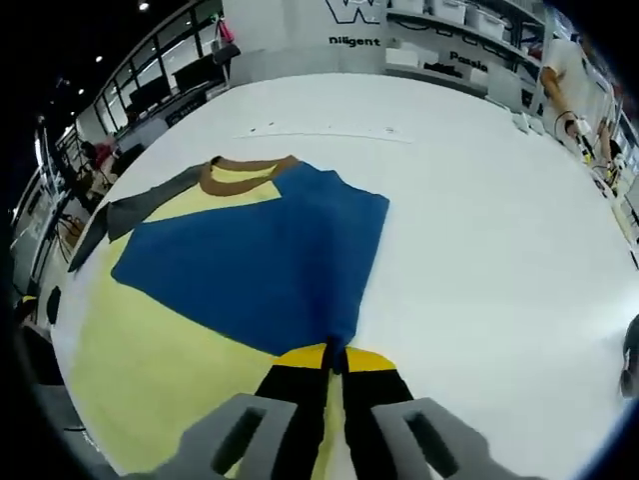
| the spot at 233,211 depth from viewpoint | 17.6 cm. |
| closer: the spot at 487,200 or the spot at 211,314 | The spot at 211,314. |
| point-to-point distance the spot at 233,211–the spot at 326,97 | 38.9 cm. |
| more distant of the spot at 295,295 / the spot at 326,97 | The spot at 326,97. |
| the spot at 339,330 observed depth | 11.5 cm. |
| d(the spot at 339,330, the spot at 487,200) | 21.2 cm. |
| the spot at 320,340 camera range | 11.5 cm. |
